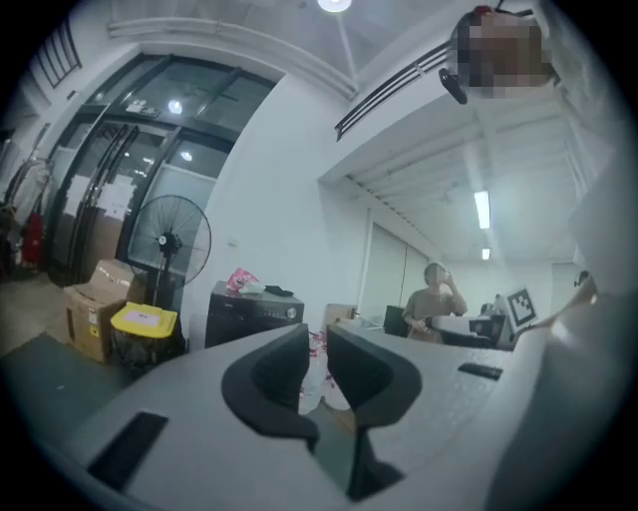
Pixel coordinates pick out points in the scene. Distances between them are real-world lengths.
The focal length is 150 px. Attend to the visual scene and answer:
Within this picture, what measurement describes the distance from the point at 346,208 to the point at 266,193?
1.266 metres

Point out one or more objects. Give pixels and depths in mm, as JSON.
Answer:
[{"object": "washing machine", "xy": [249, 313], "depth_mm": 802}]

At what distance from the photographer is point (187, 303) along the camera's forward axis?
119.6 centimetres

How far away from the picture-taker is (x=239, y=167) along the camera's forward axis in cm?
149.0

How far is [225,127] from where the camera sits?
61.00 inches

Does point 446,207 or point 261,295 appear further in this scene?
point 446,207

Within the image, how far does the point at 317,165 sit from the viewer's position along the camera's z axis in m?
2.062

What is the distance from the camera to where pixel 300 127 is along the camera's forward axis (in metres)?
1.917

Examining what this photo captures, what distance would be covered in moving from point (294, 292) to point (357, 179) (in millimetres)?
1980

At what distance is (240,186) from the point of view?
150.8 centimetres

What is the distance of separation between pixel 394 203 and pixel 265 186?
2.351 meters

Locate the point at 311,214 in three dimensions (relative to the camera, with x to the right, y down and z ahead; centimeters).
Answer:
(-8.2, -53.5, 199.1)

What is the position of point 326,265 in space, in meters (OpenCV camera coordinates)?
(0.126, 0.176, 2.105)

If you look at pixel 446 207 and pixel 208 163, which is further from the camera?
pixel 446 207

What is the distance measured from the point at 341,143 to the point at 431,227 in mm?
3024

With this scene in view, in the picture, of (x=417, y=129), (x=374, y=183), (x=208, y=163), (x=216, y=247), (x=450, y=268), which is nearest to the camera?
(x=417, y=129)

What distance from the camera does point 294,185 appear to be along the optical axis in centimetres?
186.1

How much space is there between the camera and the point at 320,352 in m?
1.031
